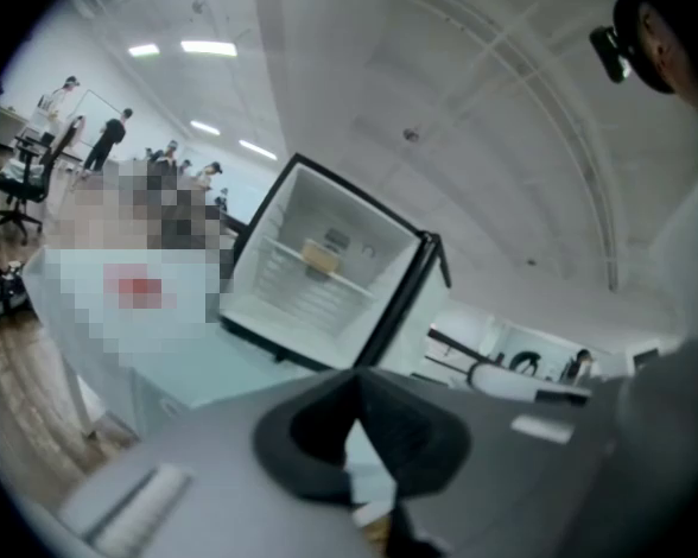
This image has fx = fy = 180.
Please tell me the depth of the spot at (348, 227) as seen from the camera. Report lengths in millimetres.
610 mm
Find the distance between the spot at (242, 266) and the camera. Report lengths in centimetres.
39.2 cm
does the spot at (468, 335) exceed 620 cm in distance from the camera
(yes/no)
no
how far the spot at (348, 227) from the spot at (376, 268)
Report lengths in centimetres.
17.6 cm
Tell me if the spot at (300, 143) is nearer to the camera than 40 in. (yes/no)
no
